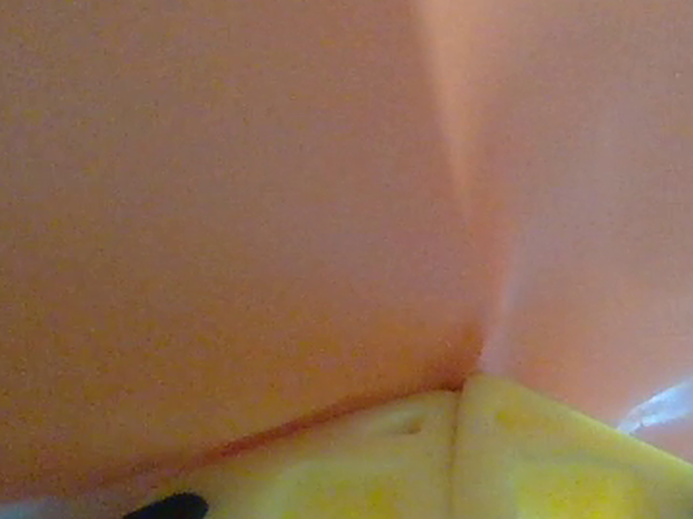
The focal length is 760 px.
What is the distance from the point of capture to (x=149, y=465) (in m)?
0.086

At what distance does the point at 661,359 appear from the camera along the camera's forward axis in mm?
117

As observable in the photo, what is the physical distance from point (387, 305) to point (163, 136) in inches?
1.25

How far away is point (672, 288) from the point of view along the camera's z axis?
10.9cm

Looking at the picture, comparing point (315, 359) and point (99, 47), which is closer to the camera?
point (99, 47)

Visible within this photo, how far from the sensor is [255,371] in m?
0.084

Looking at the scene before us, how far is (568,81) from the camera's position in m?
0.083

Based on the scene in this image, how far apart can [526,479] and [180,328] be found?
0.121 ft

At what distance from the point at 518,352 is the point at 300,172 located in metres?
0.042

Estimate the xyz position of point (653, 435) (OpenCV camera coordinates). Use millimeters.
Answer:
(52, 30, 127)

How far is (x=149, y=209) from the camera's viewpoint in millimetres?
72

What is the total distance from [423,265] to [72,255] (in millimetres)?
36

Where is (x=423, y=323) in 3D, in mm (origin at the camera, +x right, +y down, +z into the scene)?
(9, 7, 90)

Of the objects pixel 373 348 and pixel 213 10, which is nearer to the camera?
pixel 213 10

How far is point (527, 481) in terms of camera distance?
71 mm

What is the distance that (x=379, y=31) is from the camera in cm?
7.1

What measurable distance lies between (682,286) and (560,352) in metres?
0.023

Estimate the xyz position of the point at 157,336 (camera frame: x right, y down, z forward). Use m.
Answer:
(-0.018, 0.007, 0.079)

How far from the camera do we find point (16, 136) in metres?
0.065
